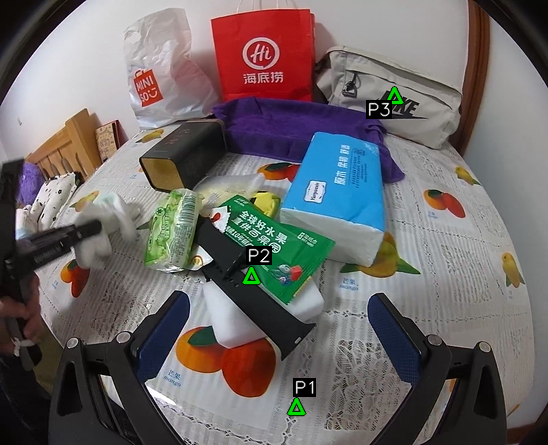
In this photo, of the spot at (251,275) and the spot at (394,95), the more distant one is the spot at (394,95).
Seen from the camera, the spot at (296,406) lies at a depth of 0.116 m.
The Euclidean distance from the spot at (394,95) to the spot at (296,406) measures 0.521 m.
